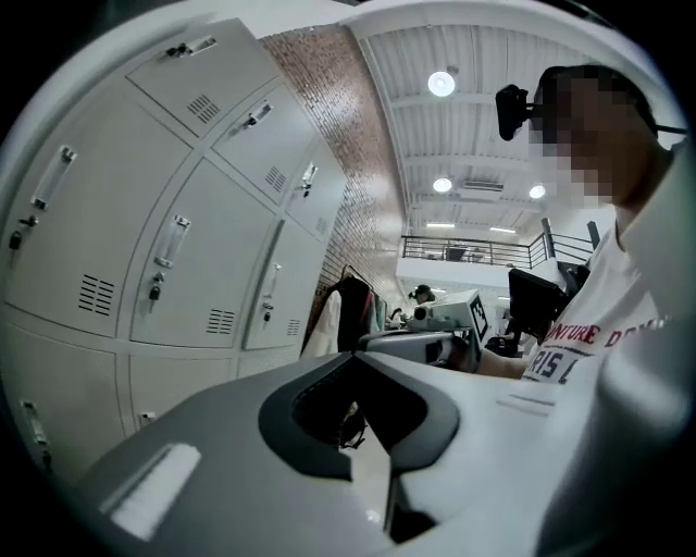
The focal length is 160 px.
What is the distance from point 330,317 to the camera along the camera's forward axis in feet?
3.817

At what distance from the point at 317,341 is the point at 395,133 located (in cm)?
485.5

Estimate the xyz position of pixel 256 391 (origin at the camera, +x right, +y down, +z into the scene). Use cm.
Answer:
(-4.0, 5.0, 5.8)

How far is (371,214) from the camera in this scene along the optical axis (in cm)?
253.2

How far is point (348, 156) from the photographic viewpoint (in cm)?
168.6

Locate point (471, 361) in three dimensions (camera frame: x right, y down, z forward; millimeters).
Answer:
(140, 96, 149)

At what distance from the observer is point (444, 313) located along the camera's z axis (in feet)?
0.642

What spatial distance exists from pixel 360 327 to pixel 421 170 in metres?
5.283

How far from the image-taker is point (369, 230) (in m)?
2.523

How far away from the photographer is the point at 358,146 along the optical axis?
1.884m

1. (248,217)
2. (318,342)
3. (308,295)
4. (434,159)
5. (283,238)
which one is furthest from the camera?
(434,159)

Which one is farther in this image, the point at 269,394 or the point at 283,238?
the point at 283,238

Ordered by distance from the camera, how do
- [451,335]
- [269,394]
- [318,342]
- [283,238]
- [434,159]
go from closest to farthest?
[269,394]
[451,335]
[283,238]
[318,342]
[434,159]

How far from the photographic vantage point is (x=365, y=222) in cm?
235.9

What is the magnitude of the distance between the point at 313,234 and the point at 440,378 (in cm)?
67.8

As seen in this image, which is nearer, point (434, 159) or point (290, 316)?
point (290, 316)

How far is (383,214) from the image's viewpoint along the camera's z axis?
3.184 metres

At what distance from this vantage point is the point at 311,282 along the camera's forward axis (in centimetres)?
68.6

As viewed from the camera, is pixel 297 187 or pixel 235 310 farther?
pixel 297 187

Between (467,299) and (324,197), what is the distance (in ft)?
2.330

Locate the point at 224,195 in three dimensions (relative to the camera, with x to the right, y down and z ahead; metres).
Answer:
(-0.307, -0.203, 0.324)

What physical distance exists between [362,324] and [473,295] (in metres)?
1.139

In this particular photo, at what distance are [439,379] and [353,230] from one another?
6.751 ft
